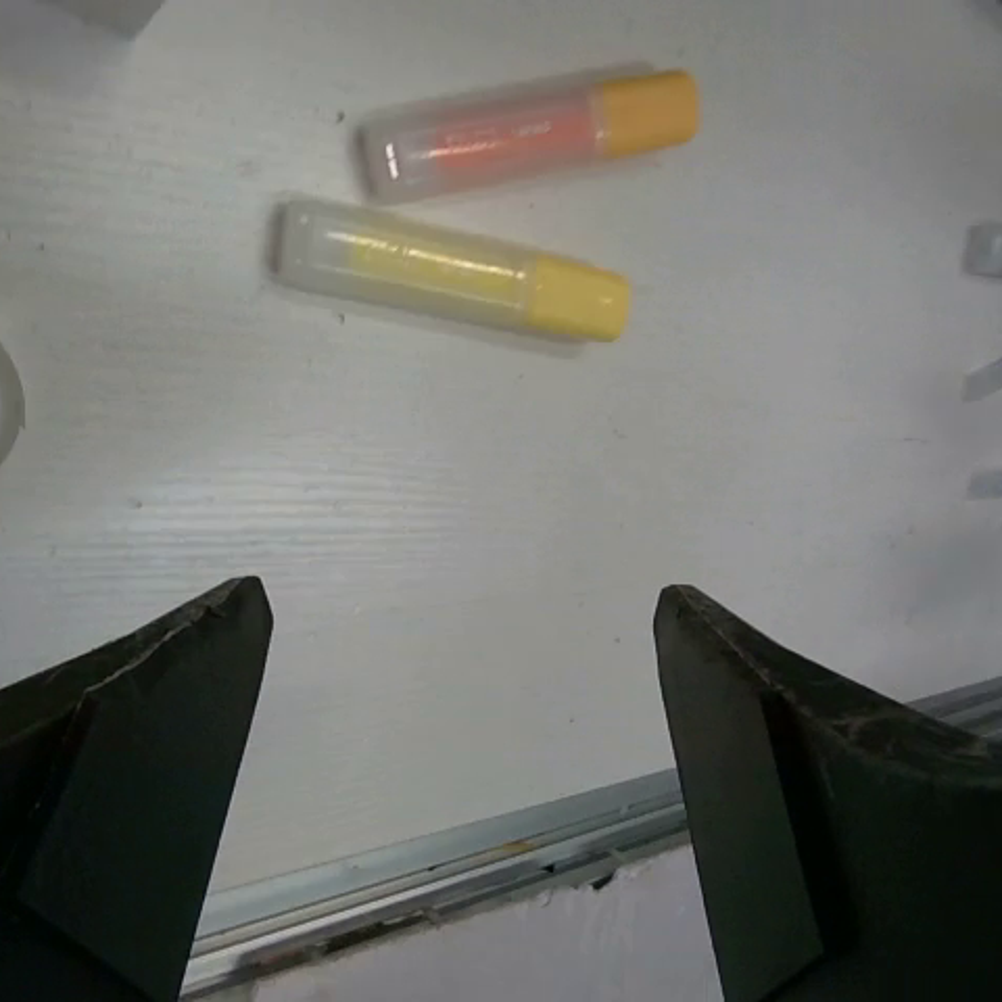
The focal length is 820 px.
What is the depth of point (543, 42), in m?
0.259
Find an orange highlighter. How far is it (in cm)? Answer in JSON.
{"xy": [431, 151], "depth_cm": 23.7}
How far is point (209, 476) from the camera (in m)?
0.236
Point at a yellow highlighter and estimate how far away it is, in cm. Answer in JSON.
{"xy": [347, 251], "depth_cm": 23.6}
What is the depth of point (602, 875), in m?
0.370
